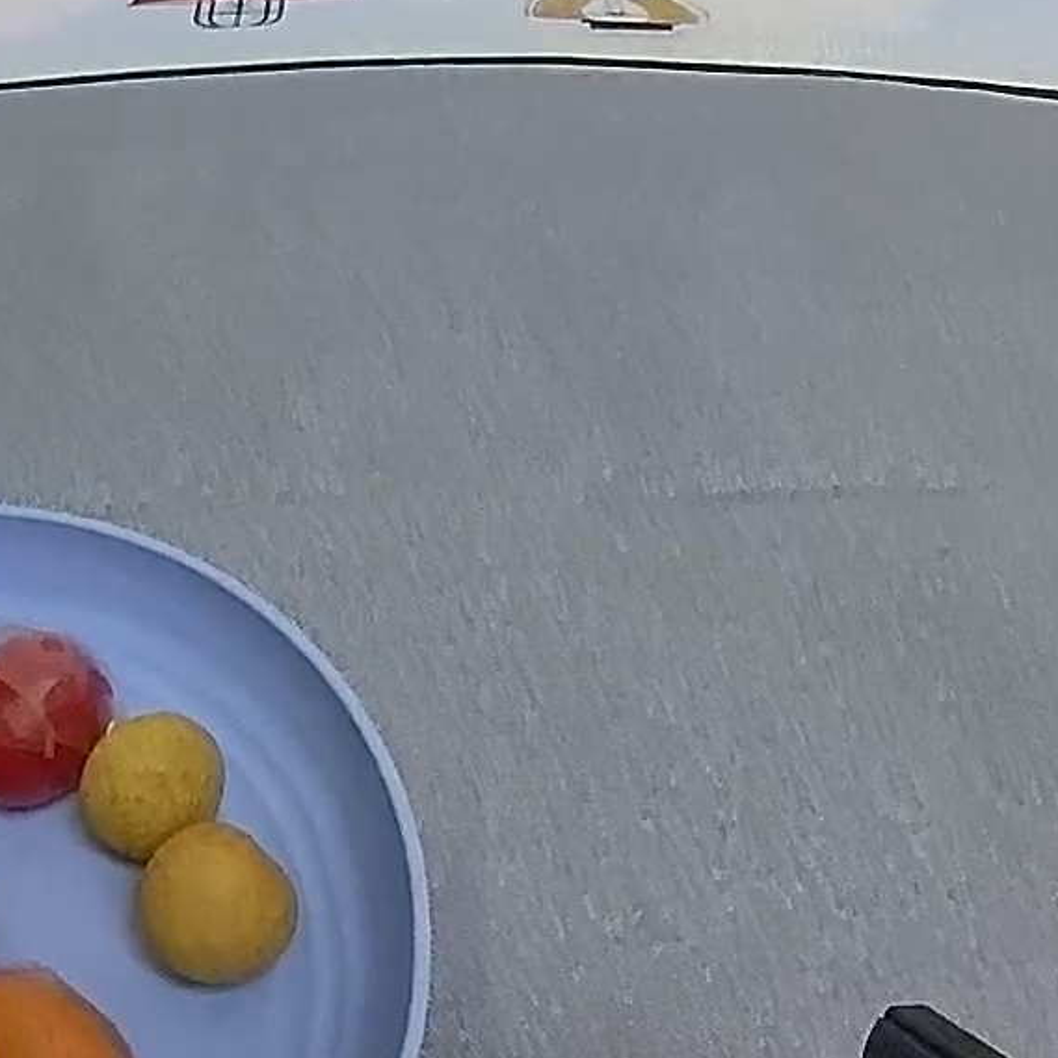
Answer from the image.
the yellow fruit at pixel [212, 900] est. width (mm) ... 27
the yellow fruit at pixel [212, 900] depth from viewpoint (mm) ... 226
